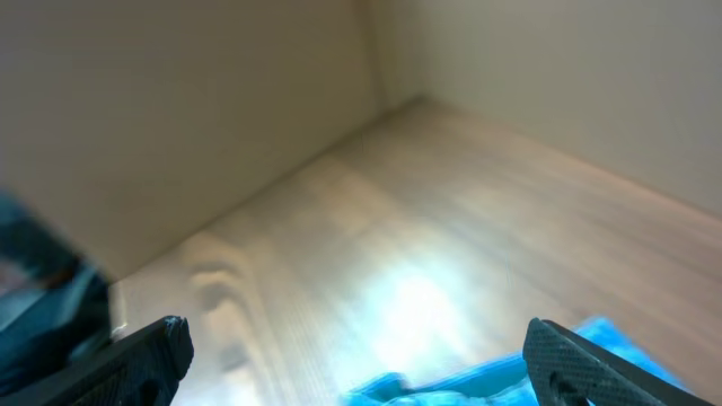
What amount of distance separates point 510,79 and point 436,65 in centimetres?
19.9

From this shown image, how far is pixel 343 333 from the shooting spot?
0.508m

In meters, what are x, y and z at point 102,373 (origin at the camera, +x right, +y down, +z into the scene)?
(-0.045, 0.031, 0.064)

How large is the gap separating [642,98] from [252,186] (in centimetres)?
67.6

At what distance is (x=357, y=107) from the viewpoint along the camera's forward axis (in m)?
0.818

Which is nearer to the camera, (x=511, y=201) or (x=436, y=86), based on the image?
(x=511, y=201)

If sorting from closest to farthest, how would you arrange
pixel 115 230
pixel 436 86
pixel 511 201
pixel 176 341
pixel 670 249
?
1. pixel 176 341
2. pixel 670 249
3. pixel 511 201
4. pixel 115 230
5. pixel 436 86

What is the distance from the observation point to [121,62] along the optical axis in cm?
55.3

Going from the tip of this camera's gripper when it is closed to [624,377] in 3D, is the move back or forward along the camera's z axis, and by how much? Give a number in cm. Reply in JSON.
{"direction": "back", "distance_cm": 3.2}

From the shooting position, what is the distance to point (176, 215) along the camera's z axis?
0.720 meters

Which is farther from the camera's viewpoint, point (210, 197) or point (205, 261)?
point (210, 197)

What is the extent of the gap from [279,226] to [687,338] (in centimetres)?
60.0

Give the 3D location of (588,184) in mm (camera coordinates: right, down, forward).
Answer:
(363, -27, 571)

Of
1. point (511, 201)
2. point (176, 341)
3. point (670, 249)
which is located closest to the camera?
point (176, 341)

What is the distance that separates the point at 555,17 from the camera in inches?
20.09

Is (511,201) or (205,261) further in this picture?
(205,261)

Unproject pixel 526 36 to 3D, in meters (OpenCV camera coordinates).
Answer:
(0.264, -0.258, 0.568)

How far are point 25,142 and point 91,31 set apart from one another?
19.6 cm

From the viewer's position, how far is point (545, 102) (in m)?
0.608

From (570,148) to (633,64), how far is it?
179 millimetres

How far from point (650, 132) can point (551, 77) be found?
0.524 feet

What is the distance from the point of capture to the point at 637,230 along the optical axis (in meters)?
0.495

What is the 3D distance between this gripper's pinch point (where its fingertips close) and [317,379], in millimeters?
428

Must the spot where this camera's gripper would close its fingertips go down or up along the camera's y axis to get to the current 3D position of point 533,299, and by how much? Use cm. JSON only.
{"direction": "down", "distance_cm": 9.1}

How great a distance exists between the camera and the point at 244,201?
78.3 centimetres

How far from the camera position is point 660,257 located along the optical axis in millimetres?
461

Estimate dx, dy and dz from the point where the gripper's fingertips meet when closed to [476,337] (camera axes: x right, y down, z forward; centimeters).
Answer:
(14.9, 13.5, 36.0)
